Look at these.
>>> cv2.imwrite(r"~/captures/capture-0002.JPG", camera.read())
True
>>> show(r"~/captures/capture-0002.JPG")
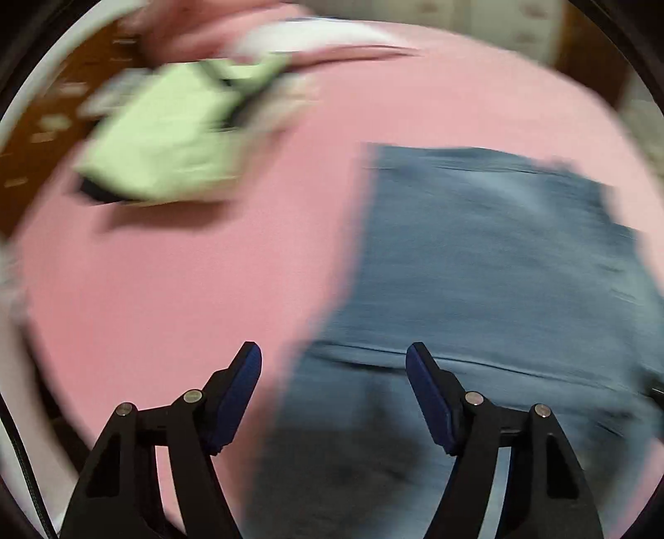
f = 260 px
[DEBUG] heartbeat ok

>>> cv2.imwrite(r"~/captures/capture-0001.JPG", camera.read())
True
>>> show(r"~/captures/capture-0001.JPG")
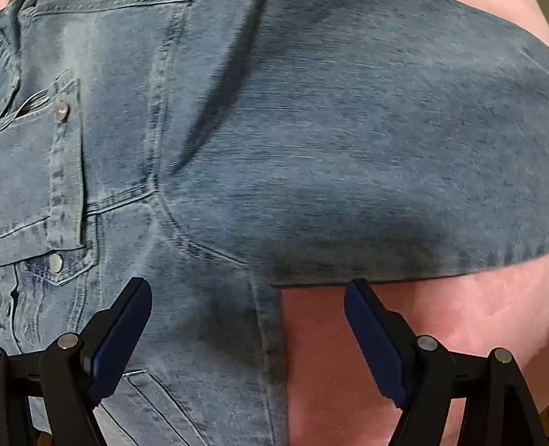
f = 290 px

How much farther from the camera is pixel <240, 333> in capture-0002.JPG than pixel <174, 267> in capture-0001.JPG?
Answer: 4.4 cm
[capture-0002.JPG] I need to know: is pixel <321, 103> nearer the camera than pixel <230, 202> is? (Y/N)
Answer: N
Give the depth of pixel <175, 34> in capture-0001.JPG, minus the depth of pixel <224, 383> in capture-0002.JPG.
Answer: 7.8 cm
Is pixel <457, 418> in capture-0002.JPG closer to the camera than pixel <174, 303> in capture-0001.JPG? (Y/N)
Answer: Y
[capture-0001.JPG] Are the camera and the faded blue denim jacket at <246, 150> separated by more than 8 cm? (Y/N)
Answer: Y
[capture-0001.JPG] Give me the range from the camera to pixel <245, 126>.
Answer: 17.0 cm
